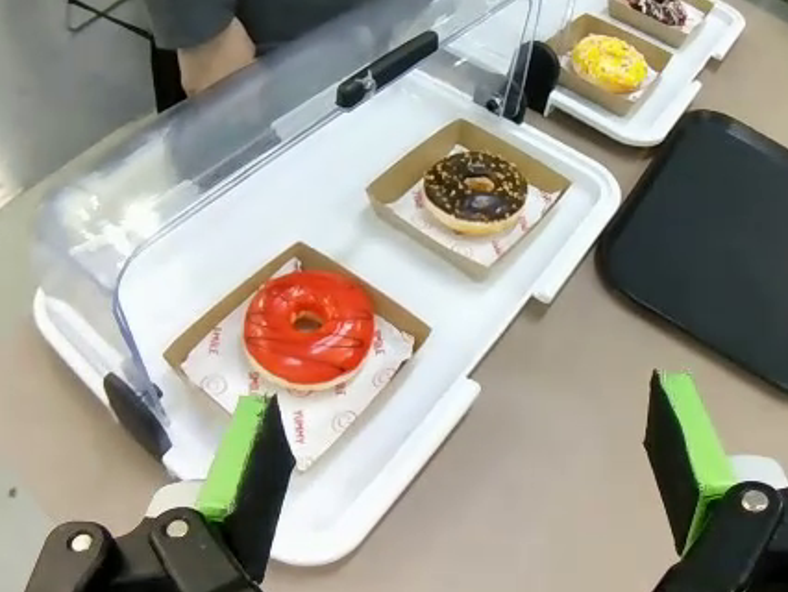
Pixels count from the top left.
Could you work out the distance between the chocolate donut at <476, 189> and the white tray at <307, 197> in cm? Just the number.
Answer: 15.0
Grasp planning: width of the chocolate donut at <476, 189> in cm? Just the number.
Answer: 8.7
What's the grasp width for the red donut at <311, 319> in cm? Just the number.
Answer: 9.1
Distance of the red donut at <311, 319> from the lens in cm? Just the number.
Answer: 47.3
